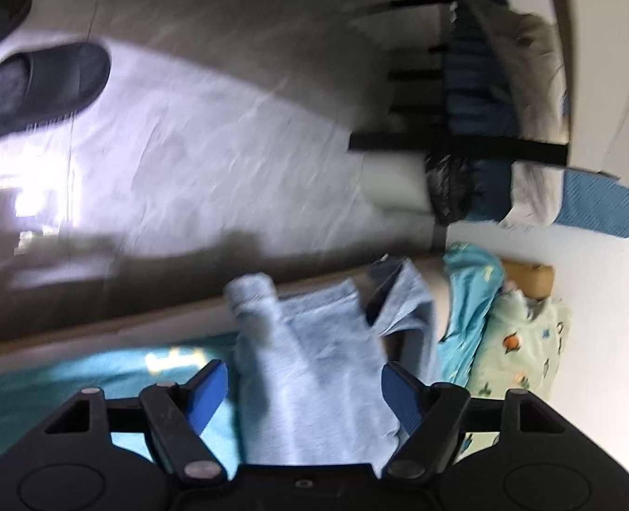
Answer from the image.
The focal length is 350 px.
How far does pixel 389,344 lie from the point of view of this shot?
362 mm

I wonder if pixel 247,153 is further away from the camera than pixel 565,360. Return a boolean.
False

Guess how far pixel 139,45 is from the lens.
414 mm

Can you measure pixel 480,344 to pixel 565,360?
708 mm

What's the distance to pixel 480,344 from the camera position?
742 mm

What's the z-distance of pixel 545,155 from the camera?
555 mm

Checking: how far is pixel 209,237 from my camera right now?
593 mm

